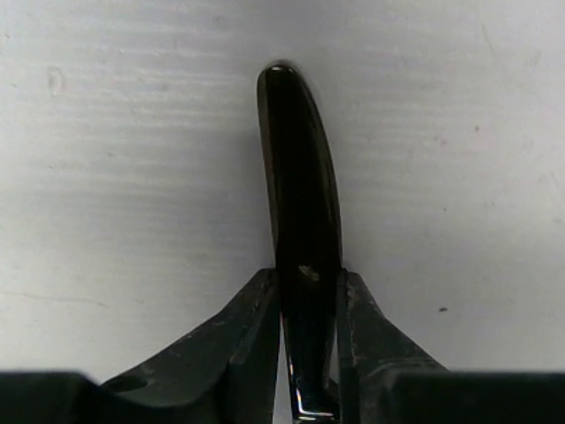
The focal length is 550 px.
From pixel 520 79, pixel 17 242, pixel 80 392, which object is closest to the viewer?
pixel 80 392

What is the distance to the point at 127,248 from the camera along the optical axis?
14.5cm

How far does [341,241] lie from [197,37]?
0.061 m

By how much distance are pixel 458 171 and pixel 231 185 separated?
56mm

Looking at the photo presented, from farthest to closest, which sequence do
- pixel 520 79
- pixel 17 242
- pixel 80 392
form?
pixel 17 242
pixel 520 79
pixel 80 392

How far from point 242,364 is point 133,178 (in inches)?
2.65

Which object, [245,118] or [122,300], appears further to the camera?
[122,300]

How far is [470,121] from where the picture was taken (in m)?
0.128

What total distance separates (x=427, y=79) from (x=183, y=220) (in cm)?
6.9

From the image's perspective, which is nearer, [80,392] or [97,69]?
[80,392]

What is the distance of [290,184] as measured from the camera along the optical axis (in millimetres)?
129

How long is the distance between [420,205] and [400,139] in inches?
0.75

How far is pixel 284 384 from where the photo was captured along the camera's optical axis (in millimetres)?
164

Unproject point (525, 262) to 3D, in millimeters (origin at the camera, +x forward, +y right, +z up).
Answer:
(147, 67, -14)

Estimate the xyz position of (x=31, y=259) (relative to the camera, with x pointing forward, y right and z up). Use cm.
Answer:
(14.7, -6.4, -1.2)

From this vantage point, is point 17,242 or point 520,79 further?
point 17,242

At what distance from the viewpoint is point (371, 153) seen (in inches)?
5.22

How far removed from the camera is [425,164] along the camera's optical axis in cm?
13.4

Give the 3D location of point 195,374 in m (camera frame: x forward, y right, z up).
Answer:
(0.079, -0.012, -0.023)

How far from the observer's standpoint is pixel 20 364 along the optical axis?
163 mm

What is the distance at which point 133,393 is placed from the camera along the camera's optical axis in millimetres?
70

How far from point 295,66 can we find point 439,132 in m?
0.038

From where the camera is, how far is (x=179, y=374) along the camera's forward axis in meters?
0.079
